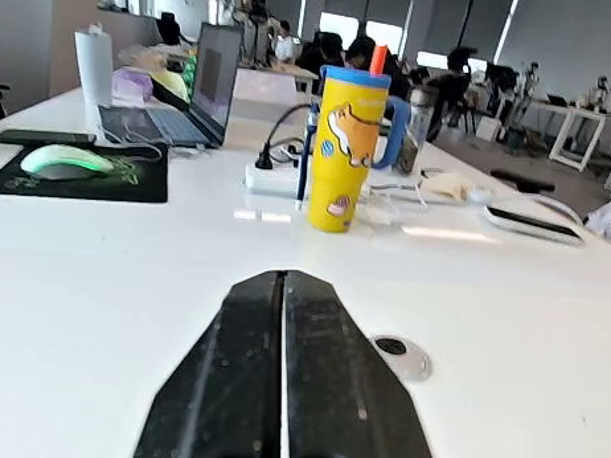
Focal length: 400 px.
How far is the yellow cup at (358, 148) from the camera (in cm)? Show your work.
True span ≈ 20.6 cm
Opposite edges: (348, 228), (369, 75)
Span in pixels = √((369 - 348)² + (228 - 75)²) = 154 px
Distance = focal length × true span / span in pixels = 400 × 20.6 / 154 = 53.5 cm
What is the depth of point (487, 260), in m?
0.57
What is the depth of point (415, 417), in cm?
5.8
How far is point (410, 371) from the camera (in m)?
0.33
